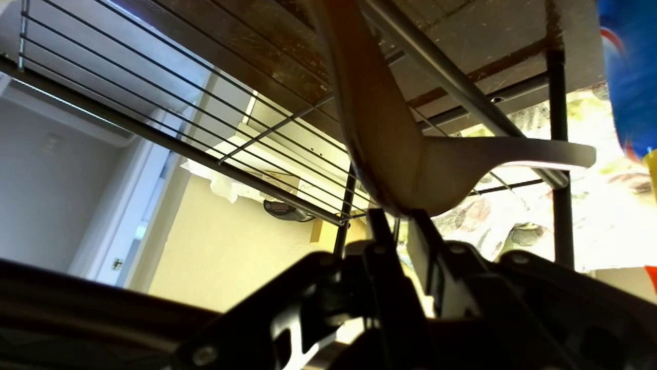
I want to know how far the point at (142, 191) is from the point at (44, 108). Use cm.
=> About 83.5 centimetres.
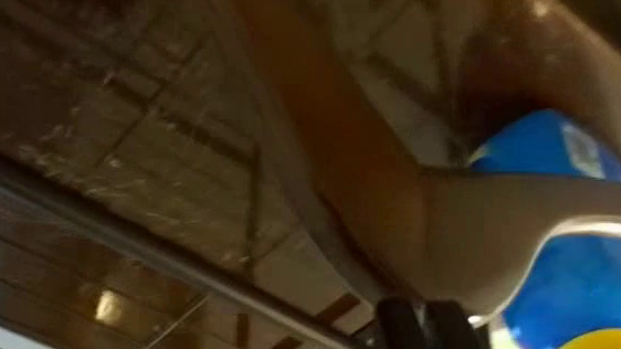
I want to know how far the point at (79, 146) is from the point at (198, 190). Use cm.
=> About 8.3 centimetres.
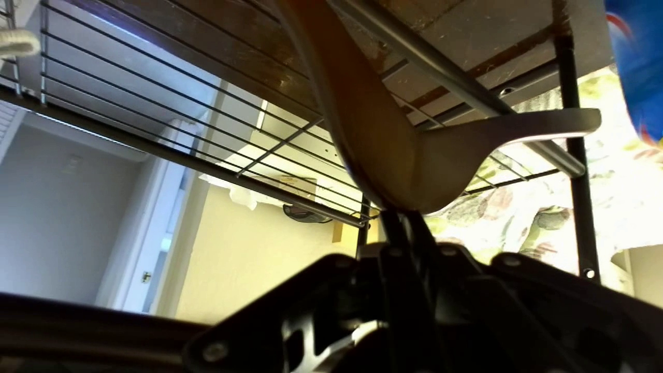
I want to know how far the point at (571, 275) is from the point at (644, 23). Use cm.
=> About 24.0 centimetres.
